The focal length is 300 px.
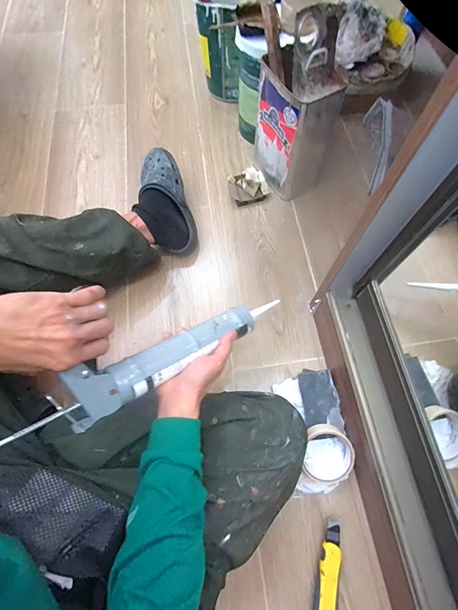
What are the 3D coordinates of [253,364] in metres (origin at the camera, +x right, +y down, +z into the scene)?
(0.049, 0.119, 0.587)

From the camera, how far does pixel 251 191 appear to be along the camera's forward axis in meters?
0.722

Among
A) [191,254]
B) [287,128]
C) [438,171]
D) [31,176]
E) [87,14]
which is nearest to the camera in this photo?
[438,171]

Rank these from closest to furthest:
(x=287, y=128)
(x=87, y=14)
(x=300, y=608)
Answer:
(x=300, y=608), (x=287, y=128), (x=87, y=14)

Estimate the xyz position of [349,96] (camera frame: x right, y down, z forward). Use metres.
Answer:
(0.316, -0.547, 0.789)

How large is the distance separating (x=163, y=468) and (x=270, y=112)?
2.151 ft

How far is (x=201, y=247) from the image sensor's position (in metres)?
0.692

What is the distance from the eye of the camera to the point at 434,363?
0.567m

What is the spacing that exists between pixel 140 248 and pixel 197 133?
0.456 metres

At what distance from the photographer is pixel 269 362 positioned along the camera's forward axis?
0.586 metres

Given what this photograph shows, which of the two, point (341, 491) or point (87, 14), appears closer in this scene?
point (341, 491)

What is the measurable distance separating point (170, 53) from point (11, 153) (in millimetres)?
590

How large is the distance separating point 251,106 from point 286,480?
0.814 m

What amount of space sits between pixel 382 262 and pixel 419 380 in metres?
0.270

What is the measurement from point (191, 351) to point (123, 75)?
0.944 m

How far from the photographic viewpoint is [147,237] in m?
0.596

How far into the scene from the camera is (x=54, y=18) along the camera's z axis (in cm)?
106.5

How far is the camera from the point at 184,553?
31.0cm

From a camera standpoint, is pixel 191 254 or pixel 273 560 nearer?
pixel 273 560

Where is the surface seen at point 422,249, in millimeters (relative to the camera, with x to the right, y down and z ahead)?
(438, -125, 670)

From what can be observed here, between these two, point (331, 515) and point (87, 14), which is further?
point (87, 14)

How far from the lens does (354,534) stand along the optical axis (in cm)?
47.4

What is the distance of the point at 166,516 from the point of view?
0.327 m
